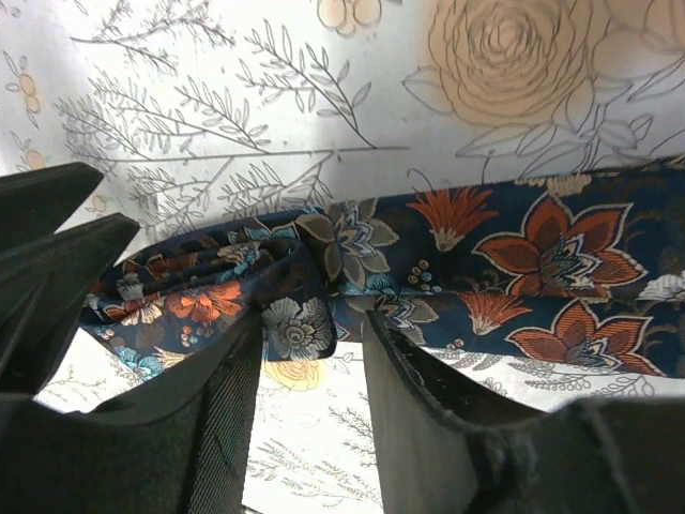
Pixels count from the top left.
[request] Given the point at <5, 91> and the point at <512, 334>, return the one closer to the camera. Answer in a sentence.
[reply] Of the point at <512, 334> and the point at <5, 91>, the one nearer the lens is the point at <512, 334>.
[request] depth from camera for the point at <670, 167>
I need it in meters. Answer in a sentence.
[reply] Measured from the camera, the point at <670, 167> is 0.106 m away.
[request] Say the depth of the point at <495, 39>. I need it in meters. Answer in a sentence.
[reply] The z-distance from the camera to the point at <495, 39> is 0.116 m.
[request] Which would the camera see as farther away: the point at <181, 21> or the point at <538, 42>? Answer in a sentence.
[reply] Comparing how far the point at <181, 21> and the point at <538, 42> are from the camera, the farther is the point at <181, 21>.
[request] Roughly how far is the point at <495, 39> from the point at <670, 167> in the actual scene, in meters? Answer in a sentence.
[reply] Going straight from the point at <495, 39> to the point at <670, 167> covers 0.050 m.
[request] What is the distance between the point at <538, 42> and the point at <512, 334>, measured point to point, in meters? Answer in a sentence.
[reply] Measured point to point, the point at <538, 42> and the point at <512, 334> are 0.078 m apart.
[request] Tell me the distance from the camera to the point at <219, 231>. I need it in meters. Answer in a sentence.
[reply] In this image, the depth of the point at <219, 231> is roughly 0.167 m.
